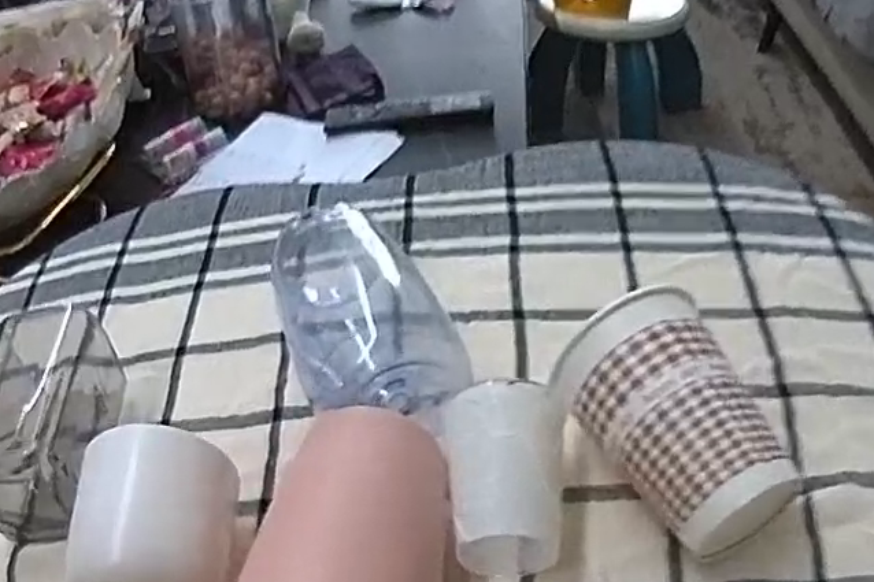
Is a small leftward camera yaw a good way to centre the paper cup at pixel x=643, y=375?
no
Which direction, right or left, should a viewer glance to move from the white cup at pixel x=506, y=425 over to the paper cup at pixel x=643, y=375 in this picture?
right
